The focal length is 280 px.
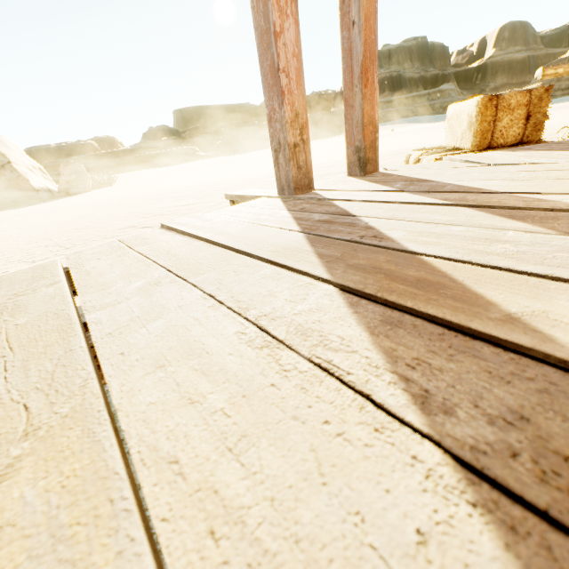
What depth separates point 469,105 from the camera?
2.52 metres

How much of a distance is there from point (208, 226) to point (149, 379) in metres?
1.00

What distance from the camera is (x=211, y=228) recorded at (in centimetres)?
129

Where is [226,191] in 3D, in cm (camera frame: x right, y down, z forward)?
(-130, -207, 634)

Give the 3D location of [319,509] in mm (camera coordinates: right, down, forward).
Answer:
(32, 205, 258)

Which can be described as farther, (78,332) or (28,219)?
(28,219)

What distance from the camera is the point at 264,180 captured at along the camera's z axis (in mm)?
7156

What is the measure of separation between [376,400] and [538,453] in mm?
153

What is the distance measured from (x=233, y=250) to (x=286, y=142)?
3.25 feet

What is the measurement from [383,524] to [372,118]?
2.35 metres

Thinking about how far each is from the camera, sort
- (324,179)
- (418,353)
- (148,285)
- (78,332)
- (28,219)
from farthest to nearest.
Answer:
(28,219)
(324,179)
(148,285)
(78,332)
(418,353)

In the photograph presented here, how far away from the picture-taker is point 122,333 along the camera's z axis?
1.95 ft

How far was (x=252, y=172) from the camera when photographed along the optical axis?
10.7 meters

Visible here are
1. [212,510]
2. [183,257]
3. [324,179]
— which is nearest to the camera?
[212,510]

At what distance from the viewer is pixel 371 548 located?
23 centimetres

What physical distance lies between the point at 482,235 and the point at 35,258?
167 inches

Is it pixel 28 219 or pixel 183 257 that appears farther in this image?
pixel 28 219

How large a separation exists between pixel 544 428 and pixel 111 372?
591 millimetres

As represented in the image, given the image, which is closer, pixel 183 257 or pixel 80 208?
pixel 183 257

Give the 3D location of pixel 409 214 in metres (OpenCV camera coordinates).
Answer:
(0.46, -0.26, 1.05)

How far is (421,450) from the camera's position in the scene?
0.96 ft

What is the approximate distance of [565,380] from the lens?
1.11ft

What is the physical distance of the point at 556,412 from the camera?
1.00 ft
